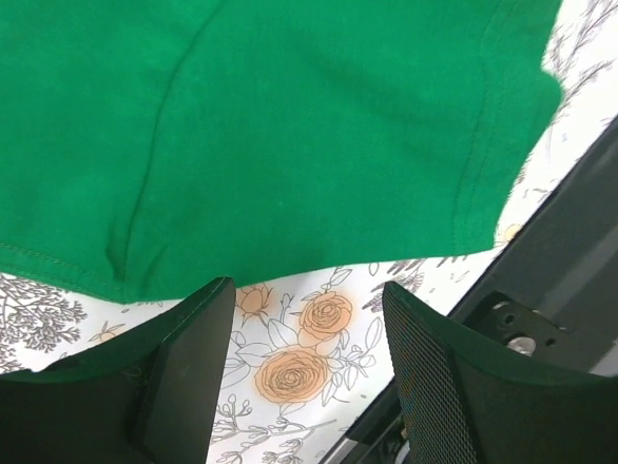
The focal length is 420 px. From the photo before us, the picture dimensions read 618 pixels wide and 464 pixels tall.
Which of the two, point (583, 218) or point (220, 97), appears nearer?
point (220, 97)

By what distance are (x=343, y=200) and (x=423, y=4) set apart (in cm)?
8.0

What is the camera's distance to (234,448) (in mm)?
233

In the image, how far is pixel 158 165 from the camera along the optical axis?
0.157 metres

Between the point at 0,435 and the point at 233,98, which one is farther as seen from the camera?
the point at 233,98

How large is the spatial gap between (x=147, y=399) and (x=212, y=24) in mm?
122

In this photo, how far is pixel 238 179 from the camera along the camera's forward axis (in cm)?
16.6

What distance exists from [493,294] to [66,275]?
8.14 inches

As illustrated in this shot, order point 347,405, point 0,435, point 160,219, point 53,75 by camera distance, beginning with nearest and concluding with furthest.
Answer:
point 0,435 → point 53,75 → point 160,219 → point 347,405

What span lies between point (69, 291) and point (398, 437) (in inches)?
7.68

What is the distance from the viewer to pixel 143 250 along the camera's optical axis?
17.0 centimetres

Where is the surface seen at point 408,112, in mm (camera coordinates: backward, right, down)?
(-169, 41, -49)

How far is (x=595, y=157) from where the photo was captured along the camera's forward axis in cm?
19.9

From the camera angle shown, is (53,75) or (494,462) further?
(53,75)

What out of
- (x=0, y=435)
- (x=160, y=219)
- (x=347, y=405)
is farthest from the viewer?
(x=347, y=405)

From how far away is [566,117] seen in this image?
0.187 metres

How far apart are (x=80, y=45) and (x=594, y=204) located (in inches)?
9.44

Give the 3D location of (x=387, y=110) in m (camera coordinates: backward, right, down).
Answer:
(-0.167, 0.032, -0.049)

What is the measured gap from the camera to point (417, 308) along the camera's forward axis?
4.40 inches

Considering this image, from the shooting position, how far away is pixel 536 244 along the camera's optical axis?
0.705 ft

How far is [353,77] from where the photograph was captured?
0.159m

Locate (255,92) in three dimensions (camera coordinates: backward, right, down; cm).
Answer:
(-15.4, -2.0, -5.2)

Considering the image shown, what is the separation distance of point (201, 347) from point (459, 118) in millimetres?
137
